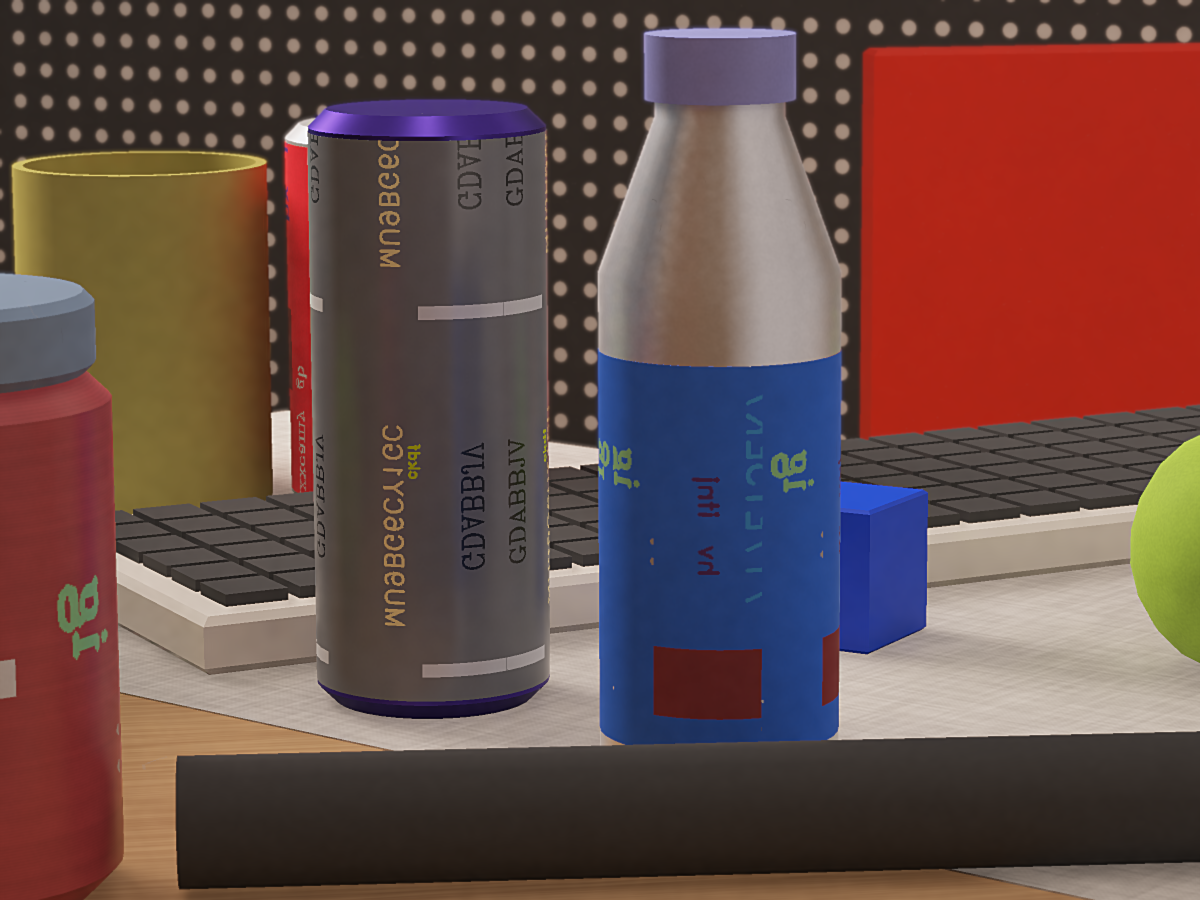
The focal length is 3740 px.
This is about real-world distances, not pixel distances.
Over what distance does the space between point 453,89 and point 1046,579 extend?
12.588 feet

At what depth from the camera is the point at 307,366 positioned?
1.059 m

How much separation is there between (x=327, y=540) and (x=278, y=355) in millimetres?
4128

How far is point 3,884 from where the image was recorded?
67.3 cm

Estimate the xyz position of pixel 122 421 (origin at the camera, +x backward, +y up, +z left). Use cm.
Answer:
(-105.6, 0.8, 13.5)

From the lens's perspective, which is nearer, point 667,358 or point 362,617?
point 667,358

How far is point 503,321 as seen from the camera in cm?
81.8

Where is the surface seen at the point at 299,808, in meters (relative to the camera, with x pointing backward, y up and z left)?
(-0.690, -0.066, 0.055)

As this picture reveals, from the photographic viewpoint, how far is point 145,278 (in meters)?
1.049

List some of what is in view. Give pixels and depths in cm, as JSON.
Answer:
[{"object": "mug", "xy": [165, 309], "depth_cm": 105.2}]

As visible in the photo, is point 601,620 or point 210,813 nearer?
point 210,813

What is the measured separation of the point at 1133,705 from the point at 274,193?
4120 mm

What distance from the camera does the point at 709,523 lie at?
2.399ft

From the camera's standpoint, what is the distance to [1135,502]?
3.285 ft

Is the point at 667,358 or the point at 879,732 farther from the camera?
the point at 879,732

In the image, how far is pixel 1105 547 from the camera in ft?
3.239

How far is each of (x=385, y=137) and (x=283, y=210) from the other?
4.121 m

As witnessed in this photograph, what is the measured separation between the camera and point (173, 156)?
1112 millimetres
